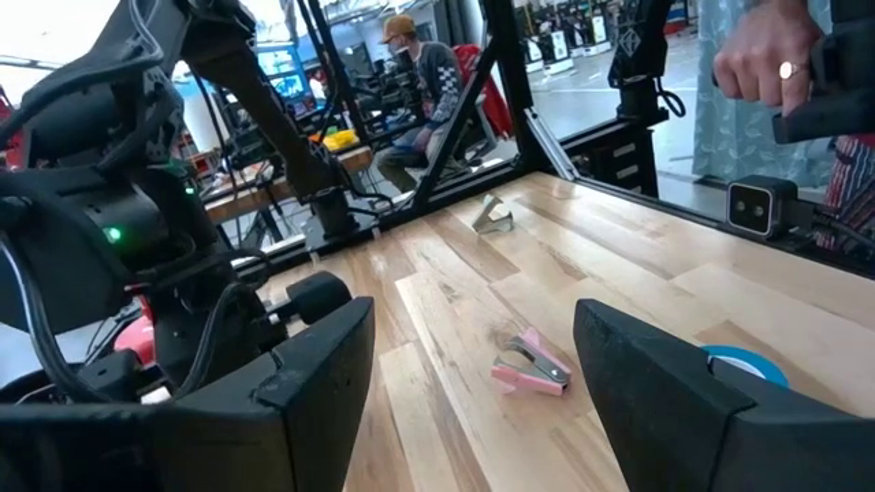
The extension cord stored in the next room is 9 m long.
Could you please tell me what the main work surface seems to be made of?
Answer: It seems to be made of wood.
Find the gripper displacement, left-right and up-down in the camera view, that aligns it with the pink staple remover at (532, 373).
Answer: Pointing the fingers straight at the pink staple remover at (532, 373) calls for a shift of 57 mm right and 140 mm down.
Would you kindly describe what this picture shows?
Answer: From between two dark gripper jaws, the picture shows a tabletop with a pink staple remover, another small clip-like object and a blue ring-shaped item, with a black robot arm at the left and people in a workshop around it.
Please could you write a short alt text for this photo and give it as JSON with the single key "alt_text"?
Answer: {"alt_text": "Gripper's view of a tabletop holding a few small items, with a robot arm and a busy workshop beyond"}
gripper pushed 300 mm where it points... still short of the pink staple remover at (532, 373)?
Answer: No
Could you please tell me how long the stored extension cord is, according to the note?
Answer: It is 9 m long.
